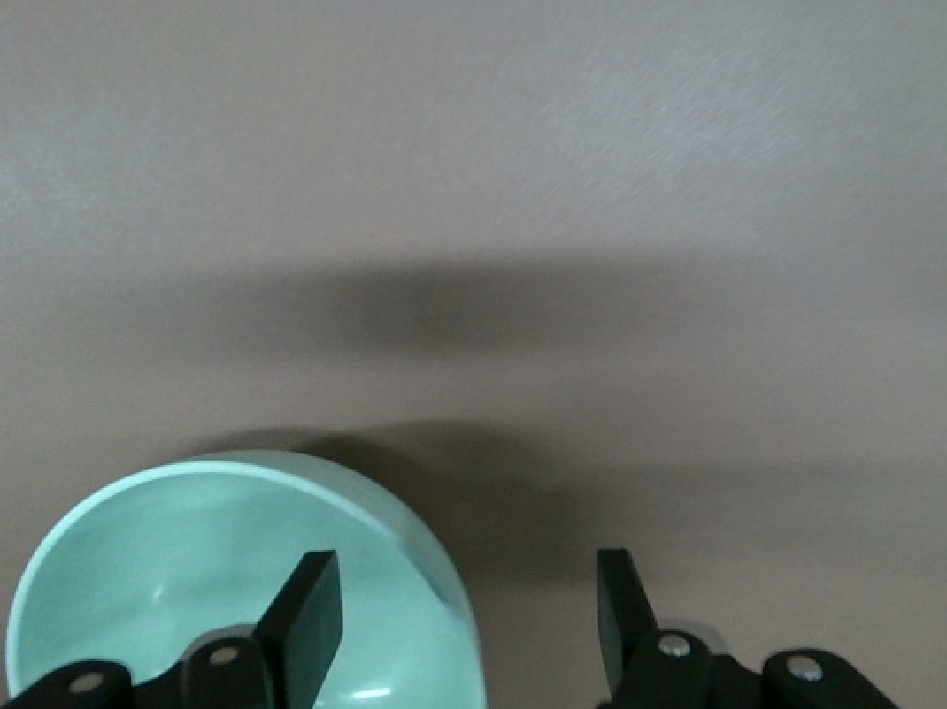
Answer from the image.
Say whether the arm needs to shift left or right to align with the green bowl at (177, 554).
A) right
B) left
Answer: B
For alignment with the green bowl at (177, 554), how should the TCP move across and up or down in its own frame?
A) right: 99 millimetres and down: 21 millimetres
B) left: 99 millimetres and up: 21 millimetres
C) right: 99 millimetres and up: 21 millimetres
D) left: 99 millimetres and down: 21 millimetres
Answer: D
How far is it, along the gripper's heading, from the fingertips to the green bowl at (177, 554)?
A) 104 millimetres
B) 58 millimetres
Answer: B
